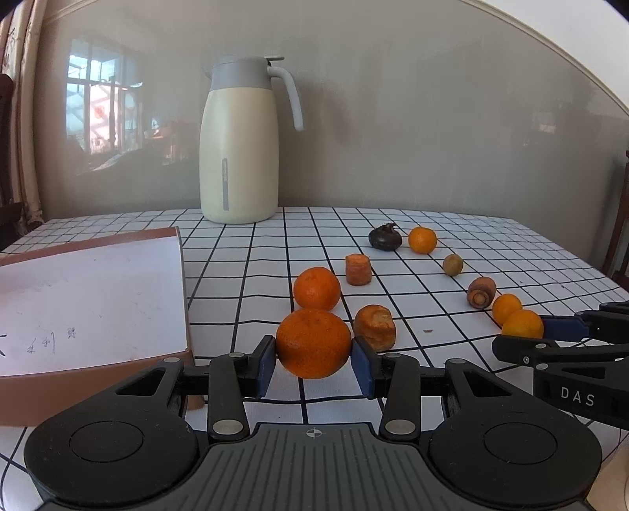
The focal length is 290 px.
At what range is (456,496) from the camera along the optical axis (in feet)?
0.12

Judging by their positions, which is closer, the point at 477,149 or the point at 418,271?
the point at 418,271

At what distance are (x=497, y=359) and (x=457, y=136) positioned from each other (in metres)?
0.55

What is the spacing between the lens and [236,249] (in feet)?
1.21

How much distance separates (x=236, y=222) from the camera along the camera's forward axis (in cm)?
44.8

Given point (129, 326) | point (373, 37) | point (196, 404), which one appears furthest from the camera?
point (373, 37)

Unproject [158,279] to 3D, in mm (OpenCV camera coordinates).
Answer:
(-163, 9, 279)

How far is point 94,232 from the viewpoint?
1.341ft

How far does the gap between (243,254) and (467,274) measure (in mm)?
282

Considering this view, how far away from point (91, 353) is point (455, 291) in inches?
13.82

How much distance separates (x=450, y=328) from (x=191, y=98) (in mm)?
585

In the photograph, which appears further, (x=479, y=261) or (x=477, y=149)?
(x=477, y=149)

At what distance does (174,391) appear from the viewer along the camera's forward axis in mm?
76

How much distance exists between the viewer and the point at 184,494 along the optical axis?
1.48 inches

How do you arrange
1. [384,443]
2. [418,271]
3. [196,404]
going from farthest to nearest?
[418,271] → [196,404] → [384,443]

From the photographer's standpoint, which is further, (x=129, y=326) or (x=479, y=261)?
(x=479, y=261)

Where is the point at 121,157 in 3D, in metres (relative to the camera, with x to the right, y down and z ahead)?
(-0.414, -0.245, 0.500)

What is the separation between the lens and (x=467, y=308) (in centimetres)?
26.6

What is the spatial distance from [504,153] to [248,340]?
0.73 m

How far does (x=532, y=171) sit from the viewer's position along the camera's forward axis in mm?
607

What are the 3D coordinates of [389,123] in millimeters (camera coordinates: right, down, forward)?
(157, -305, 539)

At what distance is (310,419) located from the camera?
0.508 feet

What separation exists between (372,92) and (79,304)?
59.8cm
